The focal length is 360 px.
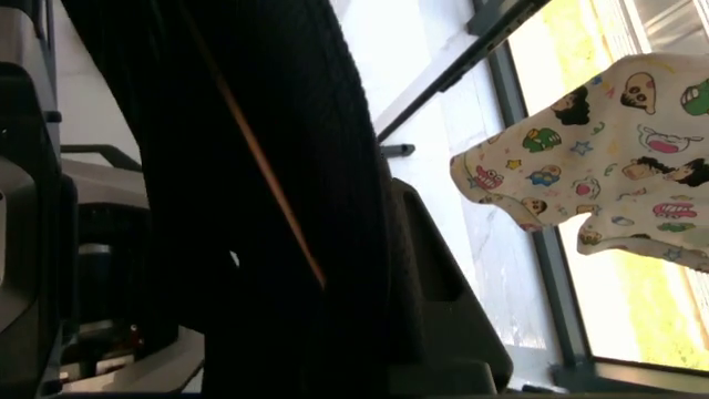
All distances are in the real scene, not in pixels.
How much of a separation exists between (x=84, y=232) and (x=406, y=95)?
1.149m

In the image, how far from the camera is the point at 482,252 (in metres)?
1.380

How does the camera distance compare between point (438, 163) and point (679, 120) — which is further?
point (438, 163)

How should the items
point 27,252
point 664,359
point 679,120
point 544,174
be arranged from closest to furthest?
point 27,252, point 679,120, point 544,174, point 664,359

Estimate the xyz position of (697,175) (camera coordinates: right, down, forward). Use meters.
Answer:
(0.475, -0.033, 0.485)

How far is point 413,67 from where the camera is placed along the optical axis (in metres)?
1.490

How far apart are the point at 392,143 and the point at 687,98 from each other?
3.210 feet

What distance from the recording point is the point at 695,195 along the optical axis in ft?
1.676

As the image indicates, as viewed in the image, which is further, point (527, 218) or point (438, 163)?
point (438, 163)

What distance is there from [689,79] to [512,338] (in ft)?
3.774

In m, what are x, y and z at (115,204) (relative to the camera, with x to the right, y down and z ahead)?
(-0.510, 0.010, 0.766)

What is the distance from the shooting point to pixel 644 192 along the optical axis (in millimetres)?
536

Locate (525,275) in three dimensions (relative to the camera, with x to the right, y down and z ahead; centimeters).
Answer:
(69.5, 30.2, 142.2)

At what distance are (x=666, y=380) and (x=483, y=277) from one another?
584mm

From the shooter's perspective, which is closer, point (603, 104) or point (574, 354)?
point (603, 104)

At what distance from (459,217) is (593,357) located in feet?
2.497

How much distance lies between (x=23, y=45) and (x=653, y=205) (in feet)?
2.645

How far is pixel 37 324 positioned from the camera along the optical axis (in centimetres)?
28.7

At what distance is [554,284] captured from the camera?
4.691ft

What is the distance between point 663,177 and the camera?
0.506 metres

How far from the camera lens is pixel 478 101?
1565 millimetres

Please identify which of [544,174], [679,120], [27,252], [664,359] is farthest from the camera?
[664,359]

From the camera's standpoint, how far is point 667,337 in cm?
111.4
